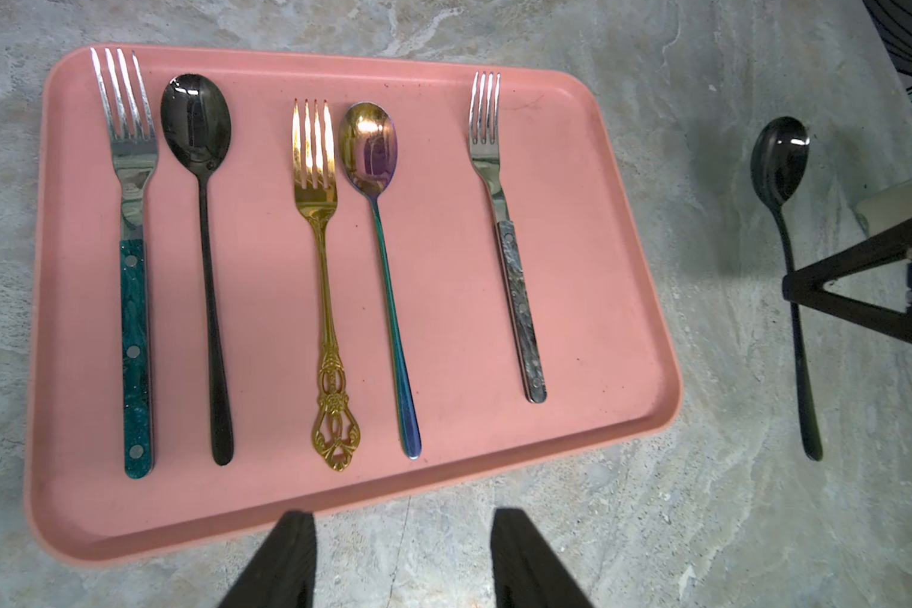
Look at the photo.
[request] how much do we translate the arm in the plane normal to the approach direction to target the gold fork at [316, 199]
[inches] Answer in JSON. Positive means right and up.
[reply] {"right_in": -2.2, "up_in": 0.9}
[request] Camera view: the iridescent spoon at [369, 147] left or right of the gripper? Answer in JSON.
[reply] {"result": "left"}
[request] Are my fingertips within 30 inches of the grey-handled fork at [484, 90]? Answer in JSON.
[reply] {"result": true}
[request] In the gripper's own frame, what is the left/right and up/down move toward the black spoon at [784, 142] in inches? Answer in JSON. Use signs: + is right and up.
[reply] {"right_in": 11.2, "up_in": 1.9}
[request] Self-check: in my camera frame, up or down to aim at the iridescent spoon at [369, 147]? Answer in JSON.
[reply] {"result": "up"}
